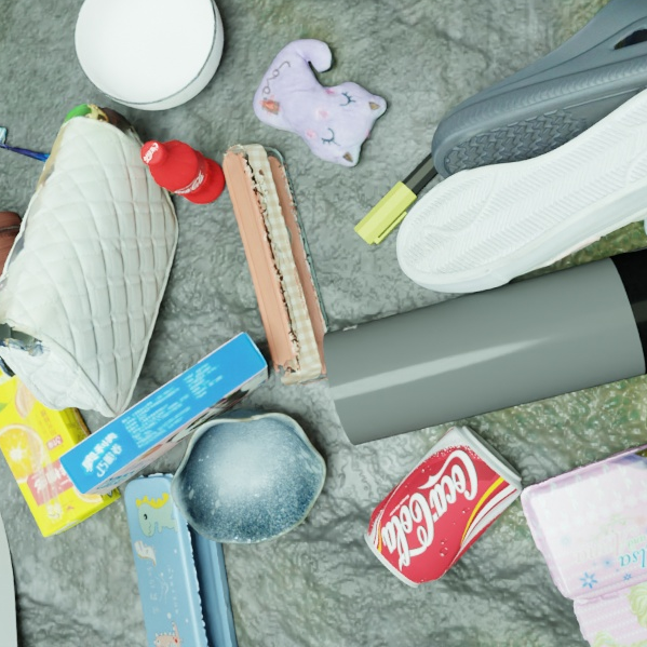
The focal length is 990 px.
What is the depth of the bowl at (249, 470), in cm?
71.9
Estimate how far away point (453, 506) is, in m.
0.66
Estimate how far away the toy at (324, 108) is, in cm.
75.1
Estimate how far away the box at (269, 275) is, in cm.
75.1
